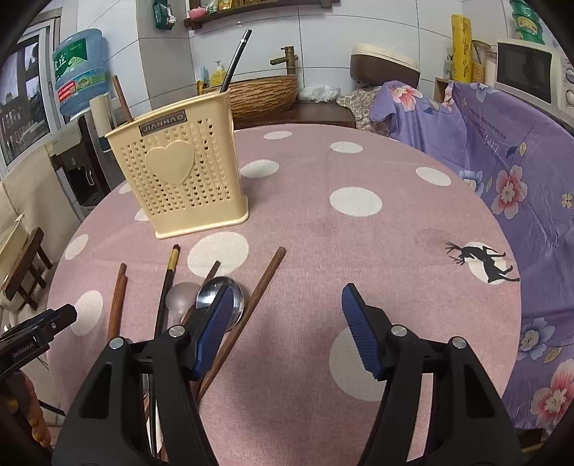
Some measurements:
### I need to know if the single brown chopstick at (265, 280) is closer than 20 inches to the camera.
Yes.

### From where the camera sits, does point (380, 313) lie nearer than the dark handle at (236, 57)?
Yes.

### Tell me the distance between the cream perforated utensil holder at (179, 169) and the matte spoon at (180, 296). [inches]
5.1

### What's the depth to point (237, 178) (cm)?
23.7

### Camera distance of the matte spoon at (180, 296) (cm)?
19.0

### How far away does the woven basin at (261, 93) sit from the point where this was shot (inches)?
24.8

